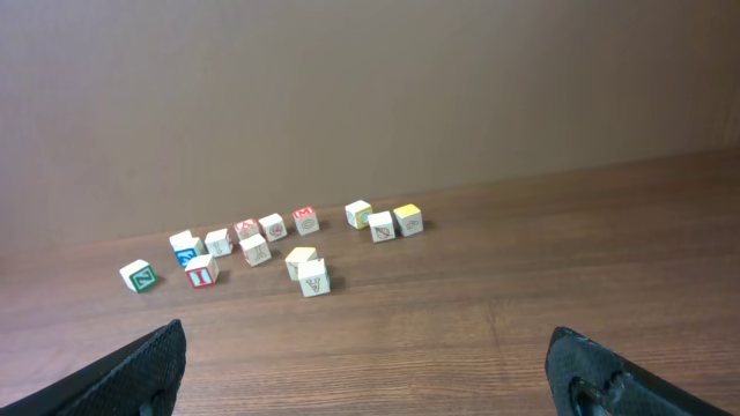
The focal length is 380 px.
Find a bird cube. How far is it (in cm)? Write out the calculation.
Pixel: (137, 273)
Edge pixels: (132, 264), (146, 289)
Apparent span = sqrt((146 - 132)**2 + (289 - 264)**2) = 29 px
True span ~ 4.0 cm
Depth = focal length * true span / apparent span = 380 * 4.0 / 29 = 52.4 cm
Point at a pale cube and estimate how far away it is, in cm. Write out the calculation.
Pixel: (312, 269)
Edge pixels: (310, 260), (317, 295)
Apparent span = sqrt((317 - 310)**2 + (295 - 260)**2) = 36 px
True span ~ 4.1 cm
Depth = focal length * true span / apparent span = 380 * 4.1 / 36 = 43.3 cm
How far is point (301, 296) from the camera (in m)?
0.434
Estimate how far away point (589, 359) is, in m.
0.077
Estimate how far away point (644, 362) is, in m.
0.279
